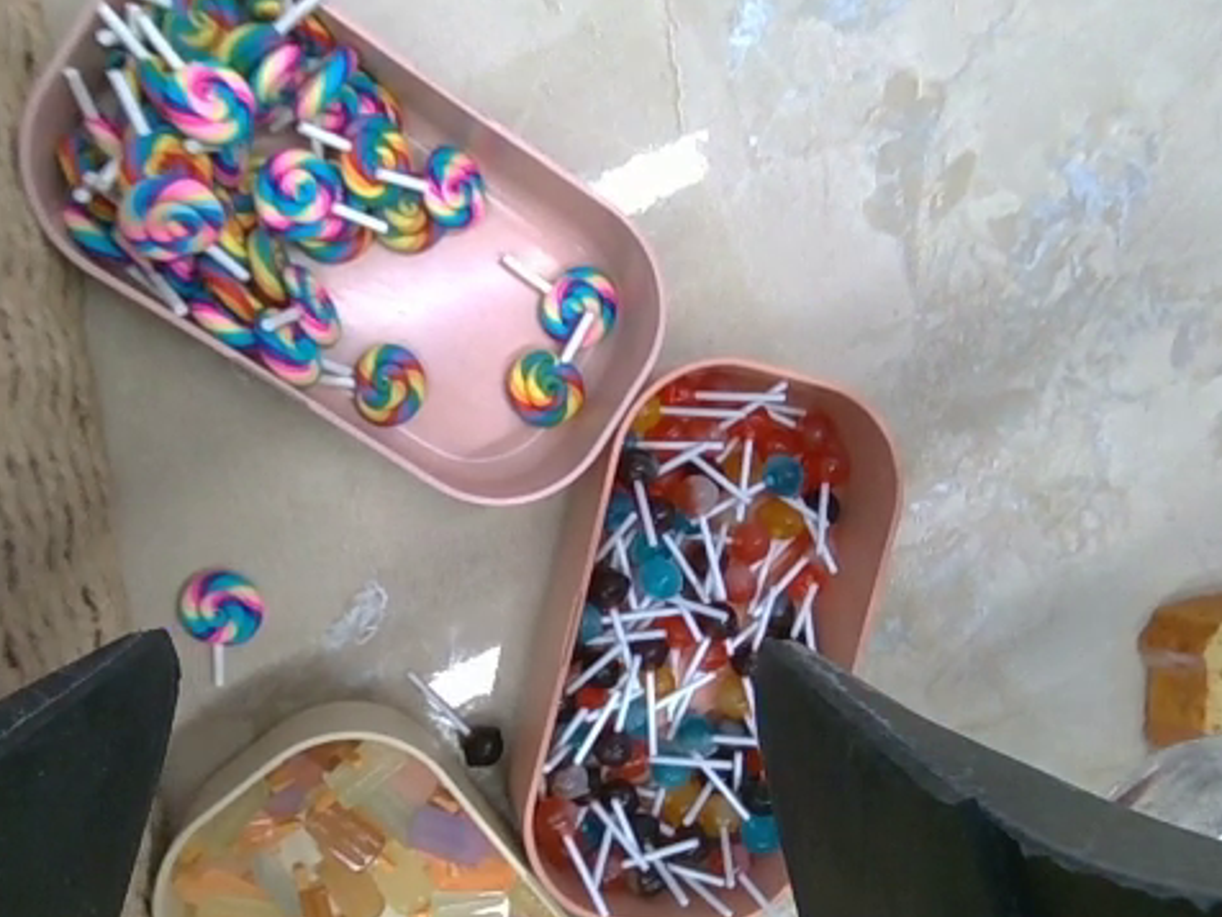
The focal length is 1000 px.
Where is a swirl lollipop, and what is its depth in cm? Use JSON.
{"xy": [219, 604], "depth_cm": 32.9}
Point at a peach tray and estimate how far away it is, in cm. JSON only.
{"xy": [445, 301], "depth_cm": 33.3}
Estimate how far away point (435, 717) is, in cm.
35.2
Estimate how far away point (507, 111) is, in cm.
33.5
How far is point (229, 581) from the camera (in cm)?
32.9
